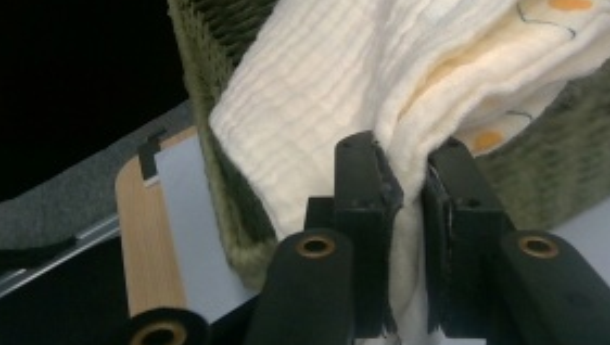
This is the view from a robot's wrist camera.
[request] Depth reading at the surface at (545, 144)? Roughly is fine.
[reply] 19 centimeters
[request] Which is nearest the camera out of the surface at (463, 274) and the surface at (148, 174)?
[reply] The surface at (463, 274)
[request] What's the distance between the surface at (148, 174) and the surface at (463, 274)? Roughly is fine.
[reply] 38 centimeters
